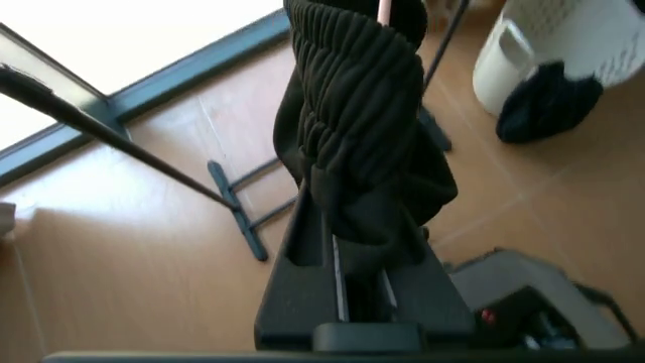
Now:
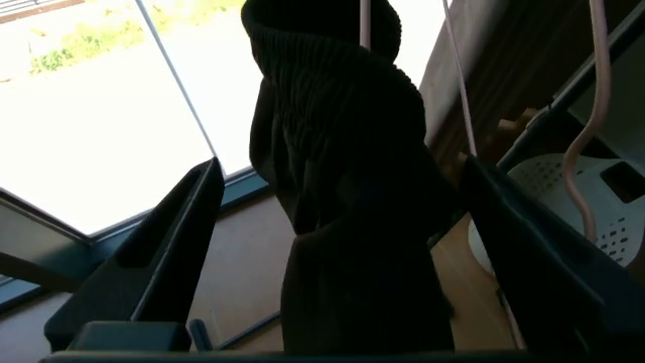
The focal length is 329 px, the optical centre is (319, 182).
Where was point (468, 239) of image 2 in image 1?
[472, 82]
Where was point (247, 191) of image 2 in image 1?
[250, 45]
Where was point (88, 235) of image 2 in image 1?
[106, 94]
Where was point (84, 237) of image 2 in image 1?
[103, 96]
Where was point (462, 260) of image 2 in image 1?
[464, 102]
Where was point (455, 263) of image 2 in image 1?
[457, 105]
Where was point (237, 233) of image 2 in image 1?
[244, 87]
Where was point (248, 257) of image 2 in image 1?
[256, 108]
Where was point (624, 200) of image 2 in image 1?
[643, 14]
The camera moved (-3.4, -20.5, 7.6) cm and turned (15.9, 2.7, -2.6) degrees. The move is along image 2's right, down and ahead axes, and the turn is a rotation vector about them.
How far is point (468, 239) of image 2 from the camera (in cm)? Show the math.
In image 1: (472, 82)
Lens distortion: small
Corrected for the turn = (472, 82) rotated by (-15.9, -2.7, 2.6) degrees = (450, 183)
Disparity in y = 183 − 239 = -56 px
Pixels from centre = 183 − 182 = 1 px
Depth = (focal length × move down − pixels from centre × move ahead) ÷ disparity = (329 × (-20.5) − 1 × 7.6) ÷ (-56) = (-6744.5 − 7.6) ÷ (-56) = -6752.1 ÷ (-56) = 120.6 cm
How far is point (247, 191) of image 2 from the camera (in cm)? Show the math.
In image 1: (250, 45)
Lens distortion: small
Corrected for the turn = (250, 45) rotated by (-15.9, -2.7, 2.6) degrees = (243, 139)
Disparity in y = 139 − 191 = -52 px
Pixels from centre = 139 − 182 = -43 px
Depth = (focal length × move down − pixels from centre × move ahead) ÷ disparity = (329 × (-20.5) − (-43) × 7.6) ÷ (-52) = (-6744.5 − (-326.8)) ÷ (-52) = -6417.7 ÷ (-52) = 123.4 cm
